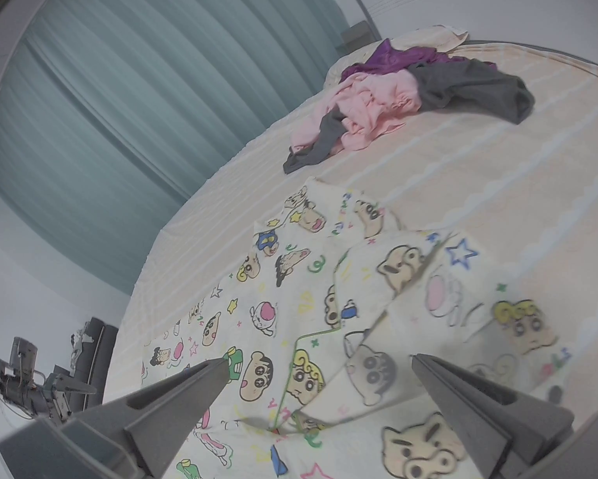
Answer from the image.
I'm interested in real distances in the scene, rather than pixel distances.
The spot at column 242, row 132 and the spot at column 297, row 267 are 144.2 cm apart.
distance from the spot at column 468, row 166 to the spot at column 289, row 89 is roughly 144.8 cm
Of the spot at column 297, row 267 and the spot at column 289, row 89, the one in front from the camera's view is the spot at column 297, row 267.
